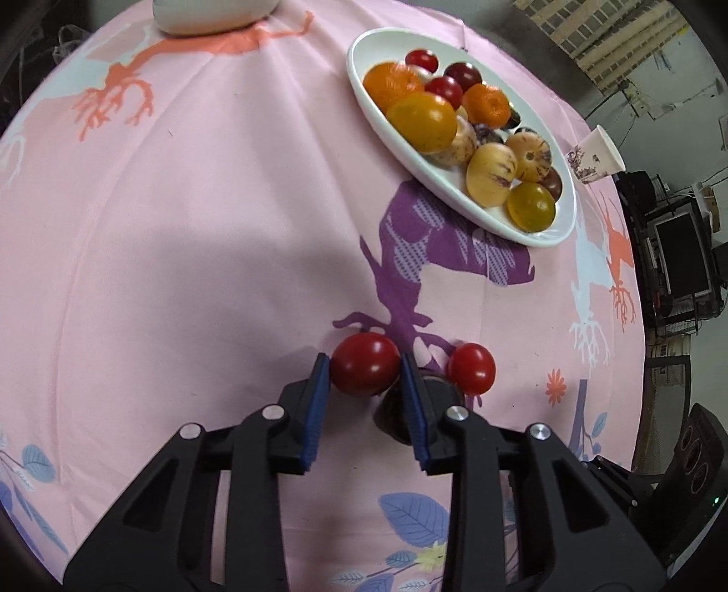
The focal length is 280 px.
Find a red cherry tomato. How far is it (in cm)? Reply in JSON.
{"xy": [365, 362], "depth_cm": 11.8}
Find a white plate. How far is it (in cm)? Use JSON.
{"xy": [360, 60], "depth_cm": 16.1}
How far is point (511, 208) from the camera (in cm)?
18.6
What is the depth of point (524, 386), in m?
0.179
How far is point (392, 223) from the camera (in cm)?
16.5
